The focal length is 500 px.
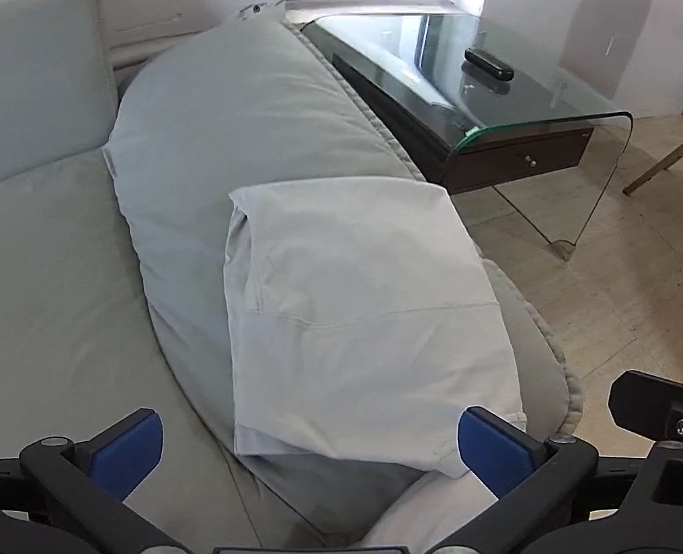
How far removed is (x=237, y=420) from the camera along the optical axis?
0.37 m

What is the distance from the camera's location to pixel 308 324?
390 mm

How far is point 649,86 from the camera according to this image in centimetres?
151.9

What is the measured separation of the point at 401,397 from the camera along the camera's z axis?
34.8 centimetres

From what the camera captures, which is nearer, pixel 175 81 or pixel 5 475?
pixel 5 475

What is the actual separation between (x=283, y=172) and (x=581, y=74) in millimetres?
1245

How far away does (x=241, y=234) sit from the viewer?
0.46 metres

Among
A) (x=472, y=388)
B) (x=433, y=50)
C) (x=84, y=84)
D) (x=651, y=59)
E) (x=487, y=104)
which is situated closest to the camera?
(x=472, y=388)

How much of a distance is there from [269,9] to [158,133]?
0.43 m

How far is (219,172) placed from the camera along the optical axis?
1.668 ft

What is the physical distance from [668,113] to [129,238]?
218.0 cm

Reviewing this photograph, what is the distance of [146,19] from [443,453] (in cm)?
80.4

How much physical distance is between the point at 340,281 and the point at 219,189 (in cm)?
18.2

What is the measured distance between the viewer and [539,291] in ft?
3.39

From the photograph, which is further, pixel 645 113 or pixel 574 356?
pixel 645 113

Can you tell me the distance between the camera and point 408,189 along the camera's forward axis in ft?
1.57

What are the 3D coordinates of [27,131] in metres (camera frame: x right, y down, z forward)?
(-0.444, -0.211, 0.579)

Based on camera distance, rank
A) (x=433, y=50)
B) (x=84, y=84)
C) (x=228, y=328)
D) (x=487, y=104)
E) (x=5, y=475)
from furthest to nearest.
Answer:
(x=433, y=50)
(x=487, y=104)
(x=84, y=84)
(x=228, y=328)
(x=5, y=475)

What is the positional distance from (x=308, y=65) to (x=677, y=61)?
173.8cm

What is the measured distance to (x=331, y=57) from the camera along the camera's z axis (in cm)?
86.5

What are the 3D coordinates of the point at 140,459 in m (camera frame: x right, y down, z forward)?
(-0.049, 0.045, 0.107)

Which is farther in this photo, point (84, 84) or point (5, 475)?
point (84, 84)

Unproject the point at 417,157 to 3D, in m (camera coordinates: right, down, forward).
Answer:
(0.118, -0.183, 0.738)
